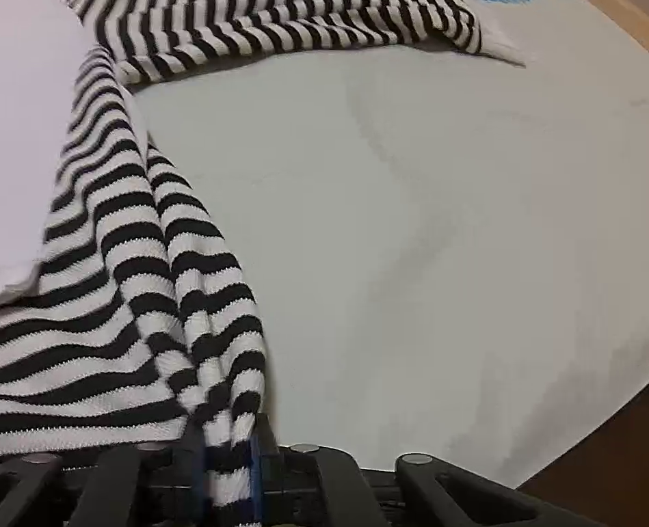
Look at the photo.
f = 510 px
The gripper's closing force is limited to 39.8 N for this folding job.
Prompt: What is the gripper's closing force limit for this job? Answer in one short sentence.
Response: The closing force limit is 39.8 N.

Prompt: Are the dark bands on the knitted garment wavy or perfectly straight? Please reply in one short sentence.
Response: The dark bands look wavy.

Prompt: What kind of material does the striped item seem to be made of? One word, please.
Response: Fabric

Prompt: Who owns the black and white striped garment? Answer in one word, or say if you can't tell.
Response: Unknown

Prompt: Work out how far the surface at (611, 245) is from the camera's viewpoint. Roughly is fine.
Response: 11 inches

Prompt: How far is the surface at (481, 297) from the pale sheet at pixel (441, 222)? Roughly is fine.
Response: 2 inches

Prompt: Can you tell how far the pale sheet at pixel (441, 222) is from the camera? Roughly is fine.
Response: 10 inches

